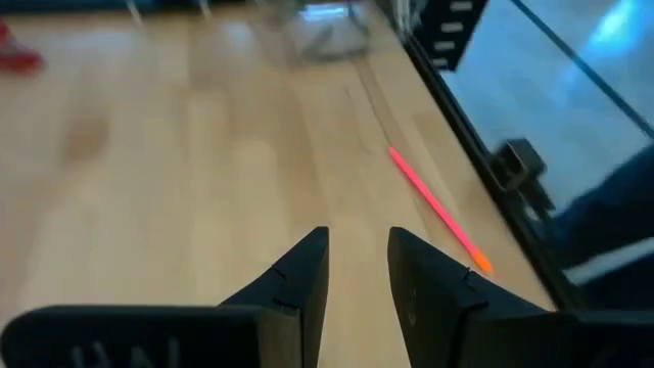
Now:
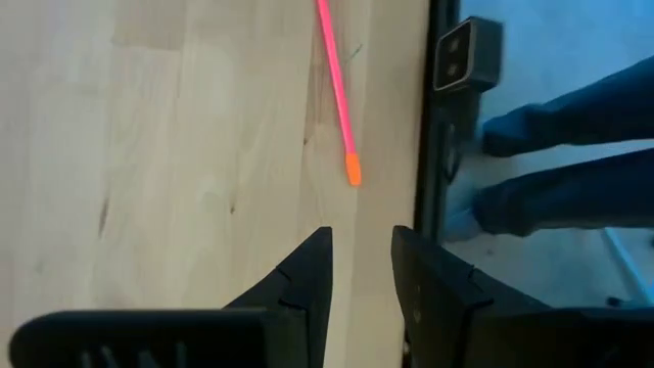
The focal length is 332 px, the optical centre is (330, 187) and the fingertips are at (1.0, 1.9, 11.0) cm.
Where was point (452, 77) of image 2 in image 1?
[511, 175]
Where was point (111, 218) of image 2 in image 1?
out of view
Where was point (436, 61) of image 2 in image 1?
[493, 175]
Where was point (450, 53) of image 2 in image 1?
[502, 165]
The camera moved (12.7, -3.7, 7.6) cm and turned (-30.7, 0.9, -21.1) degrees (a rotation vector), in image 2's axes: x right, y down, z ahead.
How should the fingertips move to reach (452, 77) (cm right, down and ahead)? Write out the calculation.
In image 1: (511, 175)
Lens distortion: small
Corrected for the turn = (511, 175) rotated by (30.7, -0.9, 21.1) degrees = (551, 60)
Shift in x = 551 - 452 = 99 px
Pixels from centre = 551 - 330 = 221 px
Depth = (focal length * move right - pixels from centre * move ahead) / shift = (332 * 12.7 - 221 * 7.6) / 99 = (4216.4 - 1679.6) / 99 = 2536.8 / 99 = 25.6 cm
Right of the camera = (x - centre x) * depth / focal length = (452 - 330) * 25.6 / 332 = 9.4 cm
Down from the camera = (y - centre y) * depth / focal length = (77 - 187) * 25.6 / 332 = -8.5 cm
Offset = (right, down, depth) - fingertips = (9.4, -8.5, 25.6) - (1.0, 1.9, 11.0) = (8.4, -10.4, 14.6) cm
Would closing now pinch that exact spot? no
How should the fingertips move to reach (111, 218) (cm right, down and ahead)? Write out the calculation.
In image 1: out of view, so can't triangulate
Estimated depth ≈ 23.9 cm
Right of the camera = (x - centre x) * depth / focal length = (111 - 330) * 23.9 / 332 = -15.8 cm
Down from the camera = (y - centre y) * depth / focal length = (218 - 187) * 23.9 / 332 = 2.2 cm
Offset = (right, down, depth) - fingertips = (-15.8, 2.2, 23.9) - (1.0, 1.9, 11.0) = (-16.8, 0.3, 12.9) cm
Would closing now pinch that exact spot? no
